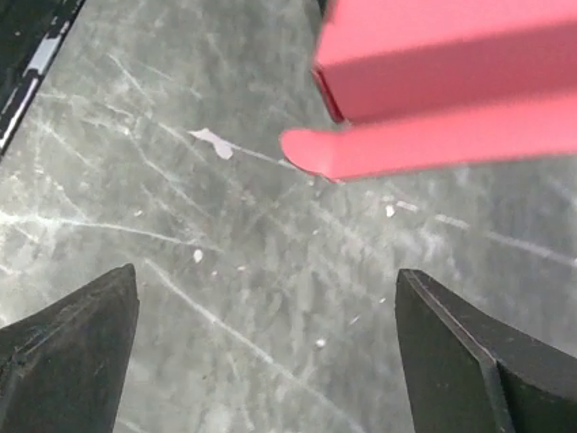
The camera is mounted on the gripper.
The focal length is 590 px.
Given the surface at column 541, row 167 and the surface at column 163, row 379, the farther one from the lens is the surface at column 541, row 167.
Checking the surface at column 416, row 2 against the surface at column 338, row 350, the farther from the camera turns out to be the surface at column 338, row 350.
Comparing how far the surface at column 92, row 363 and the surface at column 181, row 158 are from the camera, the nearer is the surface at column 92, row 363.
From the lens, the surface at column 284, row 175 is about 41.4 centimeters away.
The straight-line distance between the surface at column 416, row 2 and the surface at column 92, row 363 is 14.5 centimeters.
